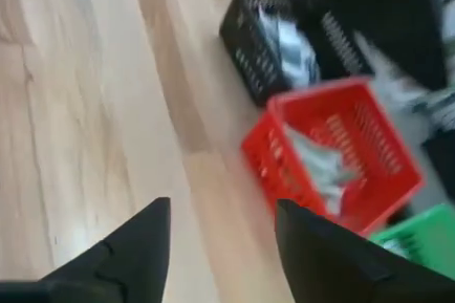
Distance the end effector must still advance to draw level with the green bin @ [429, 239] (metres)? 0.172 metres
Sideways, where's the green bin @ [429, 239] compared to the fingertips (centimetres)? right: 21.1 centimetres
